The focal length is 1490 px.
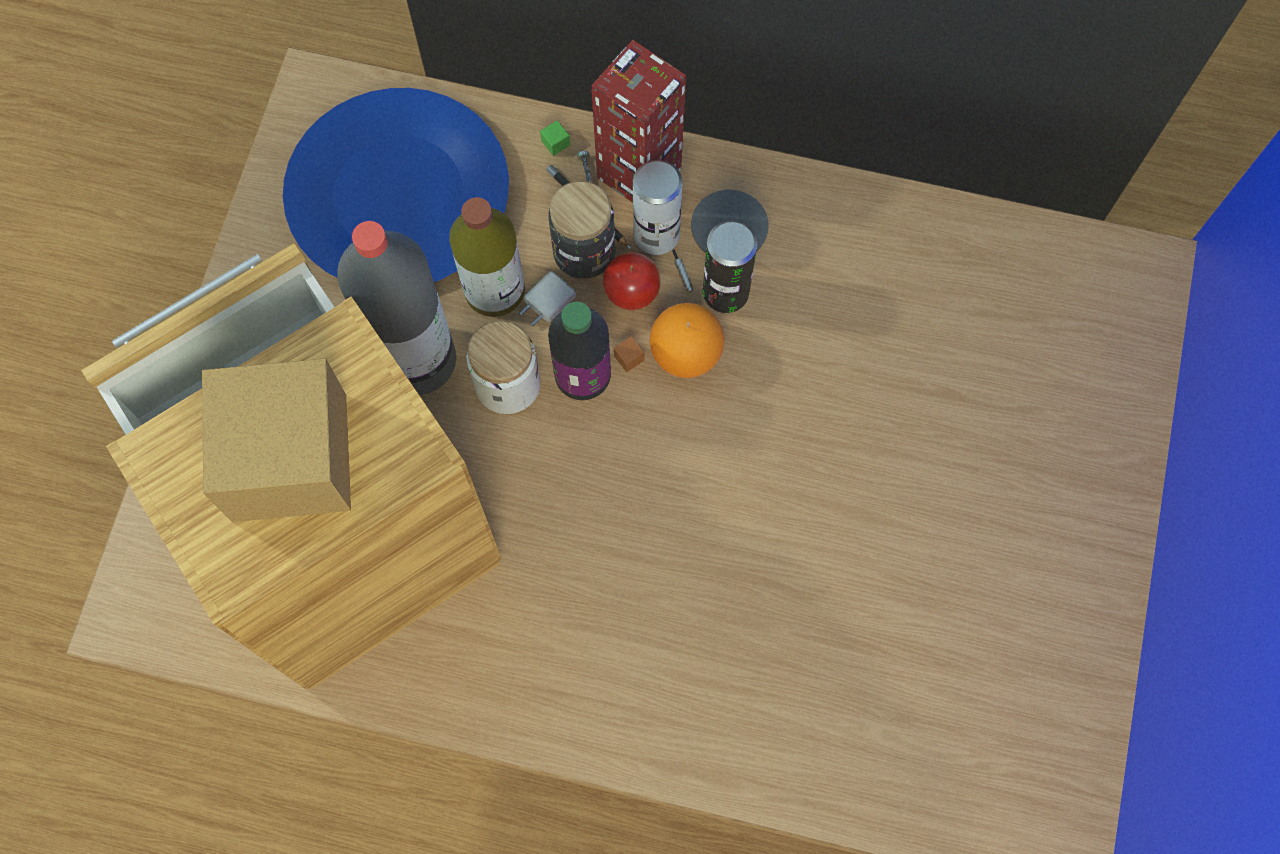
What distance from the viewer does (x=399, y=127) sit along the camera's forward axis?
5.746ft

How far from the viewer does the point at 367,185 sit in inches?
68.13

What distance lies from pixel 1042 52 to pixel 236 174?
4.255 feet

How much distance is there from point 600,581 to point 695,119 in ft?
3.420

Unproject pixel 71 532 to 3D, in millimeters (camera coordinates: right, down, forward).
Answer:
(-866, 161, 2269)

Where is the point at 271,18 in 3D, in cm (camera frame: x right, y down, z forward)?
(-63.4, -70.2, 256.0)

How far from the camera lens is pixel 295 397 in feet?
3.892

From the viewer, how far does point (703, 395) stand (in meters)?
1.651

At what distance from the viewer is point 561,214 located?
159.8cm

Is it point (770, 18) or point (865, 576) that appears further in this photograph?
point (770, 18)

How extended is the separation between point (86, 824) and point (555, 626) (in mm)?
969

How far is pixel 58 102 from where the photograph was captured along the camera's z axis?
98.73 inches

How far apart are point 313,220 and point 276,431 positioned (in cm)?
58.8

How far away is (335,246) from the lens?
169.8 centimetres

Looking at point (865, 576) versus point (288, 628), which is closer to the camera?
point (288, 628)

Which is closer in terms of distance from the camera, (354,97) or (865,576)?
(865,576)

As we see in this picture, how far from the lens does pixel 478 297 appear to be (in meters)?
1.635
